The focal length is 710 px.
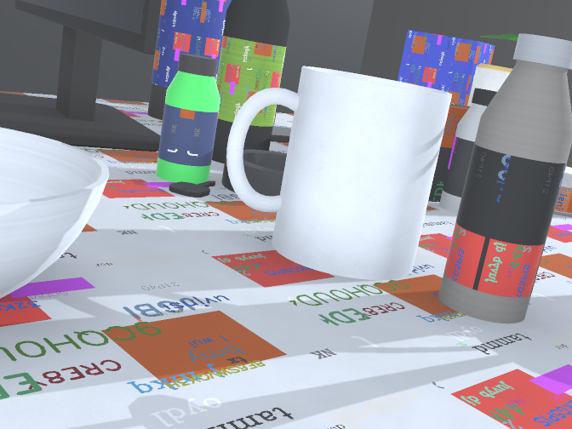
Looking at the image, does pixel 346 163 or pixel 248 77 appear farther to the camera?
pixel 248 77

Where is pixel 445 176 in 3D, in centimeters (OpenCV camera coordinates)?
(15.0, -3.6, 66.0)

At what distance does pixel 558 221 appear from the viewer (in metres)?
0.674

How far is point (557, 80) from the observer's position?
13.82 inches

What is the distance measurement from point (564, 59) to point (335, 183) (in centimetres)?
13.4

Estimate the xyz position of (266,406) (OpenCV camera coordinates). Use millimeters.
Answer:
(-7, 68, 250)

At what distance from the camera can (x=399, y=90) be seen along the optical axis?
0.378m

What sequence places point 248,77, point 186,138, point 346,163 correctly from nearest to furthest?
point 346,163 → point 186,138 → point 248,77

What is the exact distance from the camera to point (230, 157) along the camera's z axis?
418 mm

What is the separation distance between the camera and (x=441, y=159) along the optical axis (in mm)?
652

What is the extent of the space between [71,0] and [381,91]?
0.396 m

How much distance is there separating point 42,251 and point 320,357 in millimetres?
119

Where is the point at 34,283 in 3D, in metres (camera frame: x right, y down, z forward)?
(-0.113, 0.031, 0.322)

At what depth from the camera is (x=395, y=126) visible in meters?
0.383

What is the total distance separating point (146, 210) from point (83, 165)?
0.143 metres

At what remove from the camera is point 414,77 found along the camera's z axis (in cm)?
88.8

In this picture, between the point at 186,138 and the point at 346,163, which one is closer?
the point at 346,163

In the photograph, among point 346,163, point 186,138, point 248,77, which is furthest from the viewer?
point 248,77

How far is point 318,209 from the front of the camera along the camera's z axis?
0.400 metres

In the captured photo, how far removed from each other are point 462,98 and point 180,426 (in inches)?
27.82

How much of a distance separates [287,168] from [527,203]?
0.462ft

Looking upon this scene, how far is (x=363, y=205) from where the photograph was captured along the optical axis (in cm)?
39.3
